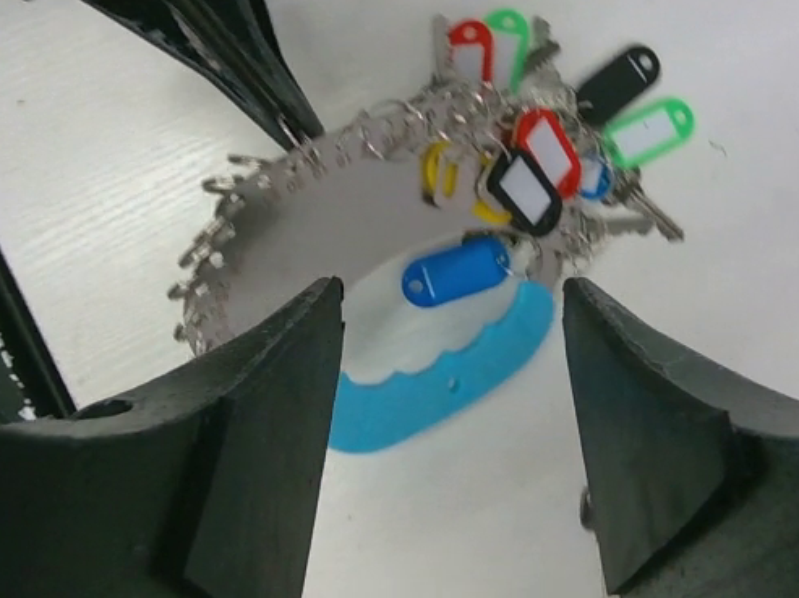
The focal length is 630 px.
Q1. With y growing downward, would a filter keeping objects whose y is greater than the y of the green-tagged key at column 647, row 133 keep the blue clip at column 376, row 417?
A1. yes

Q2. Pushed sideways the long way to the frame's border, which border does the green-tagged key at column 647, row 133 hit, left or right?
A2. left

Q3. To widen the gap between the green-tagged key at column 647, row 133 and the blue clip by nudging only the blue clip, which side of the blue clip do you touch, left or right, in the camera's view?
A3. right

